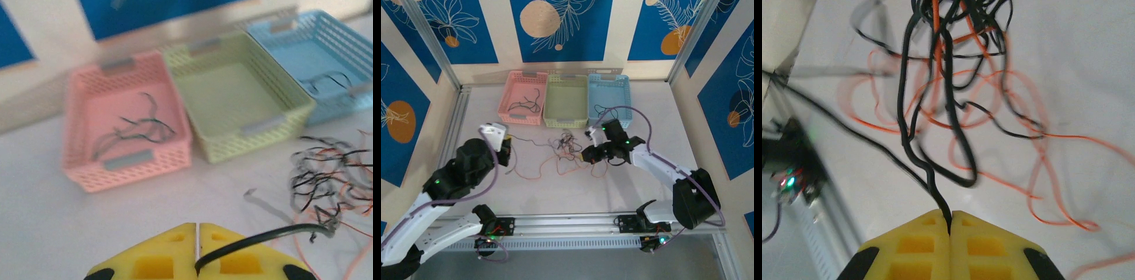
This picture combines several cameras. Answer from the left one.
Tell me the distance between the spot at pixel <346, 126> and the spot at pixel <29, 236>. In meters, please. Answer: Somewhere around 0.599 m.
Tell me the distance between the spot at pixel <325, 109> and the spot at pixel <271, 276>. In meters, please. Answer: Somewhere around 0.492 m.
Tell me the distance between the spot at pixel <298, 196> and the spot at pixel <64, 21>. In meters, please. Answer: Somewhere around 0.546 m.
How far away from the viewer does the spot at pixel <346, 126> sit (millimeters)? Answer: Depth: 514 mm.
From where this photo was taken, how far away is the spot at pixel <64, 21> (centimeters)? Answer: The depth is 54.1 cm.
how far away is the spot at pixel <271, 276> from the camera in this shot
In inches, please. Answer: I'd estimate 2.4 in.
